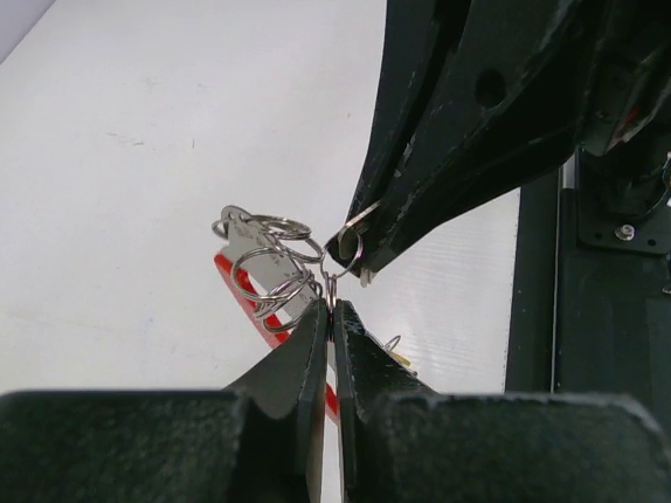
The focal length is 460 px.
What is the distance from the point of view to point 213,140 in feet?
1.653

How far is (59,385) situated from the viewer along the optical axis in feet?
1.258

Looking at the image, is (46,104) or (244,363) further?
(46,104)

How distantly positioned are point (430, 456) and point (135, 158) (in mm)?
541

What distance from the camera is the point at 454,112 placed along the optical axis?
0.372 feet

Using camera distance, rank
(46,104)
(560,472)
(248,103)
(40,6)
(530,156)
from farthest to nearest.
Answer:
(40,6) → (46,104) → (248,103) → (530,156) → (560,472)

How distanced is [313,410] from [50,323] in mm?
437

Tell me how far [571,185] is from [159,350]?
0.392m

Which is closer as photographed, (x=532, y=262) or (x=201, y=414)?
(x=201, y=414)

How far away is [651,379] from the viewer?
1.053 ft

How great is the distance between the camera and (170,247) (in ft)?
1.443

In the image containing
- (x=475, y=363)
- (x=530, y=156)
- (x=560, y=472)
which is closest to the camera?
(x=560, y=472)

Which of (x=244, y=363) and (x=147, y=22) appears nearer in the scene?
(x=244, y=363)

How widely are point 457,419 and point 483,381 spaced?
1.095 feet

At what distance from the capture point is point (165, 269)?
1.404ft

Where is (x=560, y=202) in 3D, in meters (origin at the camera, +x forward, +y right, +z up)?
(0.409, 0.202, 0.043)

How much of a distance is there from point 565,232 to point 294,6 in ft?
1.491

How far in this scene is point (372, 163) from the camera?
0.141 meters

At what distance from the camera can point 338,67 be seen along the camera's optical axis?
53.7 cm

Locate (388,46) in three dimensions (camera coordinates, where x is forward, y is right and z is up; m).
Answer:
(0.121, 0.014, 0.054)

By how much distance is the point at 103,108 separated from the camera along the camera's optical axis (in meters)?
0.558

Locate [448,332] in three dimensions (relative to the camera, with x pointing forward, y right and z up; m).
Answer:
(0.361, 0.089, -0.064)

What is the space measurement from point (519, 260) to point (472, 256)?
0.129ft
